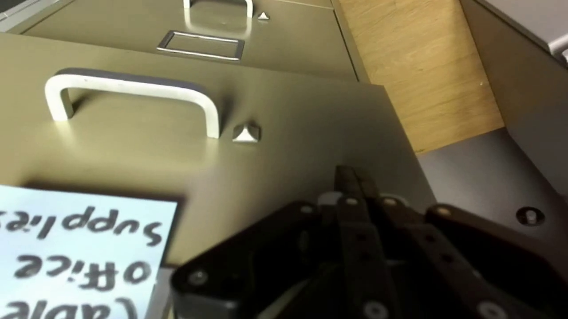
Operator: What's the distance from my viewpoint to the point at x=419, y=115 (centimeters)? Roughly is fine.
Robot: The point at x=419, y=115 sits about 82 cm away.
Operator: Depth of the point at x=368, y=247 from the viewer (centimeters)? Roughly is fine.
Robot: 9 cm, roughly.
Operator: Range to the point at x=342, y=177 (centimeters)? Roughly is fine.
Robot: Depth: 15 cm.
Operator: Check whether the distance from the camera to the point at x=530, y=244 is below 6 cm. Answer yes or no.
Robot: no
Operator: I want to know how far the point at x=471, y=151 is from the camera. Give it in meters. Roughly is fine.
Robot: Approximately 0.95 m.
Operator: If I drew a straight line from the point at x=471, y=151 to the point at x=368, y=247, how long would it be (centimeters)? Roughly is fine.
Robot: It comes to 100 cm.
